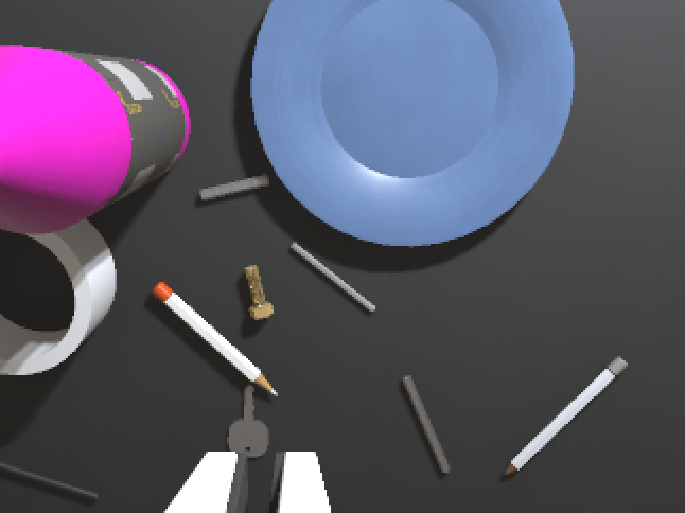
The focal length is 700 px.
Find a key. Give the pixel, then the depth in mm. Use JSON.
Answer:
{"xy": [249, 429], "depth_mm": 454}

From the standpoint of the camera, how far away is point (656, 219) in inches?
17.00

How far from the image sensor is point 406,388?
451 mm

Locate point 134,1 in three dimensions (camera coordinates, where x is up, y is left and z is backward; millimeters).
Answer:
(142, 116, -394)

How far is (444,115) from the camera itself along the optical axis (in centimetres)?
40.9

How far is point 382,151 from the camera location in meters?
0.413

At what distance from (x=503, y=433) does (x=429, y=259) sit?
0.131 m

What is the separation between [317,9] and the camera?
388 mm

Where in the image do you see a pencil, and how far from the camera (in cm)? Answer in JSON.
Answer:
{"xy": [211, 335], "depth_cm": 43.2}

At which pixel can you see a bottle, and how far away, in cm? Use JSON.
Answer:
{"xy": [32, 138], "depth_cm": 22.8}

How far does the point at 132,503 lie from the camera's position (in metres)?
0.469

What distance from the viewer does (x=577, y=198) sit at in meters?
0.427

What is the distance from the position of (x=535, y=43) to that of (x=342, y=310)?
0.190 m

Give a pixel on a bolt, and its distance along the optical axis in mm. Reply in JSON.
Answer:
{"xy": [257, 295], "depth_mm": 426}

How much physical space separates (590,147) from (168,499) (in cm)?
35.4

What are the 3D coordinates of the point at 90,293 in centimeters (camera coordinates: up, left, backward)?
(-2.1, 13.9, -38.3)

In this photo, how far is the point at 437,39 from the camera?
15.73 inches

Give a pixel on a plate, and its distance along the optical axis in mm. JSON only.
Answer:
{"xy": [412, 77], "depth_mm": 404}
